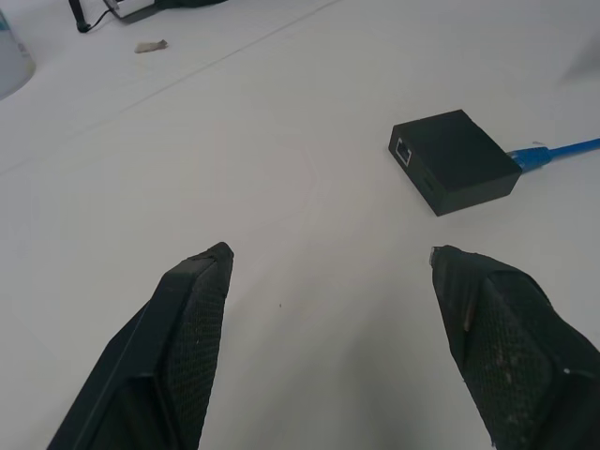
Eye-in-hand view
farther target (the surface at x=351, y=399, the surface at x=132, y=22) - the surface at x=132, y=22
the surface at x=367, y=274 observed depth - 0.164 m
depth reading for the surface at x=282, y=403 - 0.126 m
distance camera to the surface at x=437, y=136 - 0.196 m
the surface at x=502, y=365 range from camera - 0.067 m
